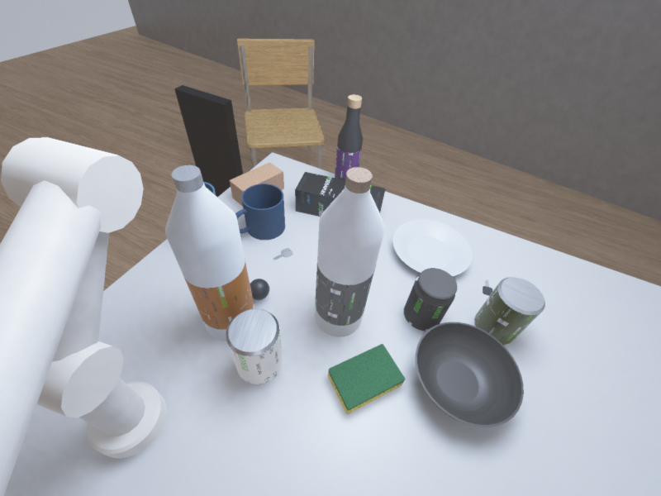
camera-to-spot at (329, 295) distance: 0.500 m
the spot at (459, 249) distance from viewpoint: 0.729 m
farther from viewpoint the bottle seen at (208, 251) vs the spot at (48, 234): the bottle seen at (208, 251)
measured depth of the spot at (262, 177): 0.793 m
the can seen at (255, 345) camera depth: 0.447 m
measured depth of the spot at (10, 156): 0.271 m
